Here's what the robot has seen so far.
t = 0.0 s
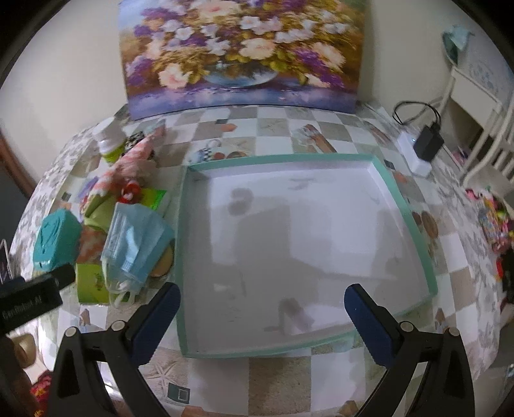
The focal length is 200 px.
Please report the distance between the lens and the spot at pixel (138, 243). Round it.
The camera is 18 cm from the spot at pixel (138, 243).
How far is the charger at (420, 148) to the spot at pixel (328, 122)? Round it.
Somewhere around 20 cm.
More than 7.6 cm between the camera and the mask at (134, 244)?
yes
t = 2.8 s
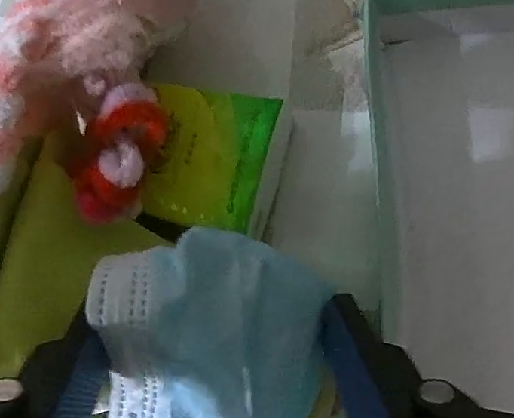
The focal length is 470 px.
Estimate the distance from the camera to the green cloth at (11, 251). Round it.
11 cm, roughly.
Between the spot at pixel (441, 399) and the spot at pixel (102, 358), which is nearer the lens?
The spot at pixel (441, 399) is nearer.
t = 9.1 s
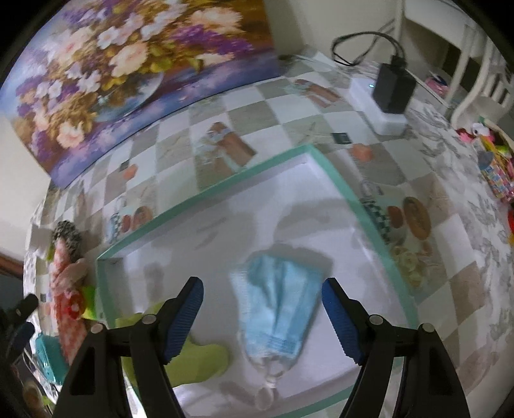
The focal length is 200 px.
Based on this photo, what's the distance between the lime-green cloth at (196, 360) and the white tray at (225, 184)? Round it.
About 17 cm, straight-line.
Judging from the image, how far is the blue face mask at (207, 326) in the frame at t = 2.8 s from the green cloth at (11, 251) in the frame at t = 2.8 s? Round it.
Roughly 6 cm in a straight line.
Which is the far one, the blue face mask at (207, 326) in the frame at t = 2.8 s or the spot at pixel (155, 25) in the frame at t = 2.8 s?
Probably the spot at pixel (155, 25) in the frame at t = 2.8 s.
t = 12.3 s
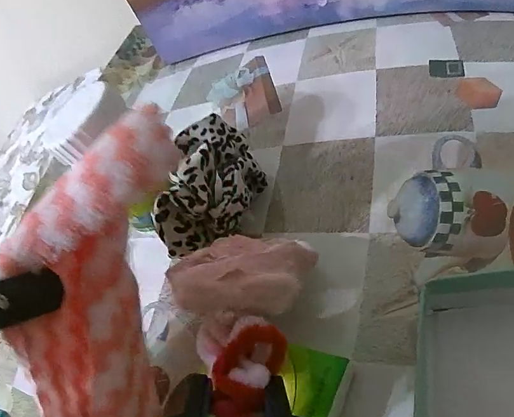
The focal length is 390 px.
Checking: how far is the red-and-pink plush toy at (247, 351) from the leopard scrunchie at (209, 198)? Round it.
Estimated: 10 cm.
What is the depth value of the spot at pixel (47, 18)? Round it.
It's roughly 48 cm from the lens.
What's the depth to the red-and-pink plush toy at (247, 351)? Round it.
About 12 cm from the camera.
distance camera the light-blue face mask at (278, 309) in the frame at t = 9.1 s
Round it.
About 15 cm.
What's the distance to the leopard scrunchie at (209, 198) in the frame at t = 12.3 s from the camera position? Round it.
It's roughly 20 cm from the lens.
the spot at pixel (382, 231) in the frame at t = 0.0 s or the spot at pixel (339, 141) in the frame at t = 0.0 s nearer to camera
I'd say the spot at pixel (382, 231) in the frame at t = 0.0 s.
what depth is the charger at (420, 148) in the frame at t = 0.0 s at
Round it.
Its depth is about 27 cm.
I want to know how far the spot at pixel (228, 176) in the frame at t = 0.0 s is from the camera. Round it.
That's 27 cm.
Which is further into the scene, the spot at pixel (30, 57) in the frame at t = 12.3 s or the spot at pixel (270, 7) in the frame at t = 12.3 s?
Farther: the spot at pixel (30, 57) in the frame at t = 12.3 s
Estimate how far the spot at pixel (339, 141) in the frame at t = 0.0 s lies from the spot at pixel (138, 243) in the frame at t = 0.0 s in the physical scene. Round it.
Approximately 36 cm.
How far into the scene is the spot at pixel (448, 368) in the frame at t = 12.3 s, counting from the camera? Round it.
Roughly 14 cm from the viewpoint.
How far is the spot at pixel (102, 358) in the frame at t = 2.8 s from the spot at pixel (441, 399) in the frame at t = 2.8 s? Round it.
About 7 cm apart.
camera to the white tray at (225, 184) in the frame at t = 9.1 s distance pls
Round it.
Roughly 19 cm from the viewpoint.
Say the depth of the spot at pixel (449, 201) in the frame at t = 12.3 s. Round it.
About 18 cm from the camera.
